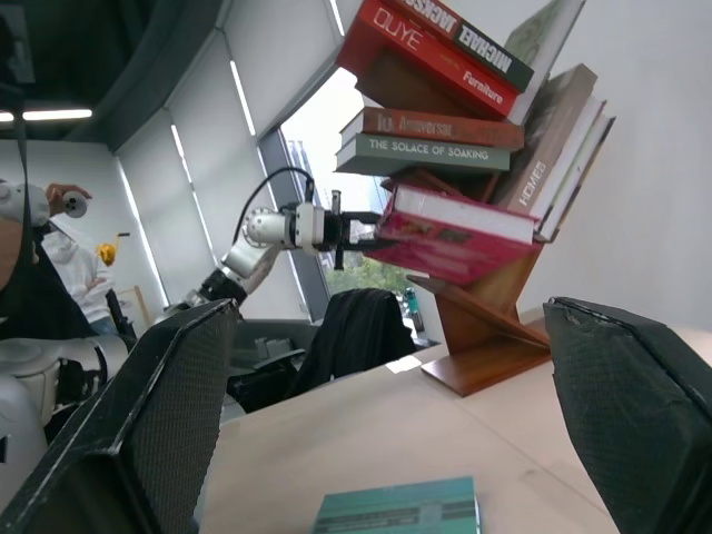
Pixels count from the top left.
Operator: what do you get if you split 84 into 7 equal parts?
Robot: 12 in each part
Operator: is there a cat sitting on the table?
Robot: no, there's no cat on the table.
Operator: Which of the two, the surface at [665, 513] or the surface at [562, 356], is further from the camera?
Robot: The surface at [562, 356].
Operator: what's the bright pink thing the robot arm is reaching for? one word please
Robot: book
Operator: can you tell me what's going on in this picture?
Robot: a robot arm is gripping a book at a wooden shelf full of books on a table, with another book lying in the foreground and a bright window behind.
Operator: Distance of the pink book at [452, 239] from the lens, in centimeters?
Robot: Roughly 55.0 centimeters.
